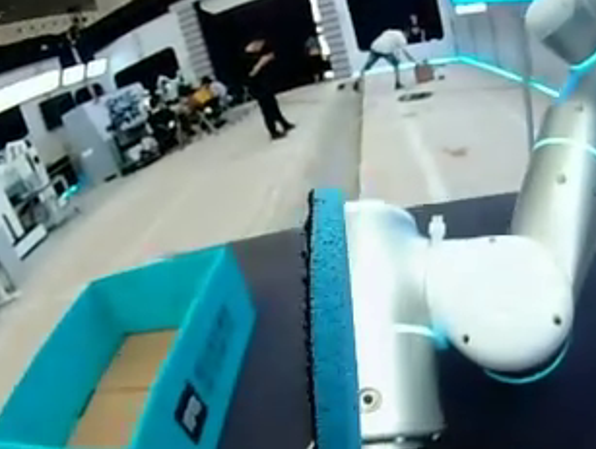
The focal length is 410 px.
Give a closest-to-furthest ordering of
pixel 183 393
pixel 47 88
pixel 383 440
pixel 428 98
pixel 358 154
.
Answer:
1. pixel 383 440
2. pixel 183 393
3. pixel 358 154
4. pixel 428 98
5. pixel 47 88

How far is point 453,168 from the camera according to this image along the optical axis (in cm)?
297.4

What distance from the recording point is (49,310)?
3.065 meters

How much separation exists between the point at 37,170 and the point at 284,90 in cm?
444.1

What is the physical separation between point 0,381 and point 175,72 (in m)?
6.316

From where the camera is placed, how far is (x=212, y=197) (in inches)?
155.36

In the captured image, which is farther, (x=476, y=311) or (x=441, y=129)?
(x=441, y=129)

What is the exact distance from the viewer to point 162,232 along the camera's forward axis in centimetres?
357.2

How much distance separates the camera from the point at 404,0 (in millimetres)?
6294

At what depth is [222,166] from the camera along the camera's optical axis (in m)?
4.877

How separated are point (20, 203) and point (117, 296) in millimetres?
6019

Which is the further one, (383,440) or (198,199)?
(198,199)

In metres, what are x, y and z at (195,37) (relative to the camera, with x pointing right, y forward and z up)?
(-1.976, 7.028, 3.552)

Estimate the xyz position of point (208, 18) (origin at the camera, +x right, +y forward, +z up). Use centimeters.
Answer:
(-171.4, 683.5, 385.6)

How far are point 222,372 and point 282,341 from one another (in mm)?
119

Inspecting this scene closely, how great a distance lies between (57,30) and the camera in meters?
6.687

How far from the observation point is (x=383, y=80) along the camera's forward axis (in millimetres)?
6654

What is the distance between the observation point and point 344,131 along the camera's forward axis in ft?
15.330

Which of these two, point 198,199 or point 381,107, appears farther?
point 381,107

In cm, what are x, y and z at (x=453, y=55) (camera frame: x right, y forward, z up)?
(266.2, 668.6, 319.6)

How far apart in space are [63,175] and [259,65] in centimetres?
412.8

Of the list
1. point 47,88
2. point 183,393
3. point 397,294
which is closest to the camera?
point 397,294

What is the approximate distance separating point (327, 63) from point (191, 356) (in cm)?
724.4
